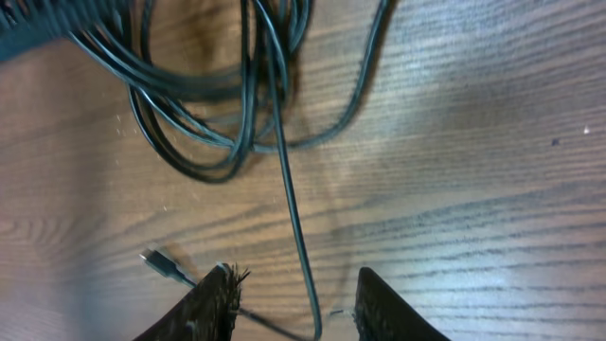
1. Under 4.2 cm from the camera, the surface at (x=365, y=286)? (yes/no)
No
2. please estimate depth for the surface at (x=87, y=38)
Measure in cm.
17.9 cm
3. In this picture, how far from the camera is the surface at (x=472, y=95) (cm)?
13.8 cm
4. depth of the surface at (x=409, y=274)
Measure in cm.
17.2 cm
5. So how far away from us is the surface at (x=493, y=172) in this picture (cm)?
14.2 cm
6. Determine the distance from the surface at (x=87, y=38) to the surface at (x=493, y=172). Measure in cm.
23.2 cm
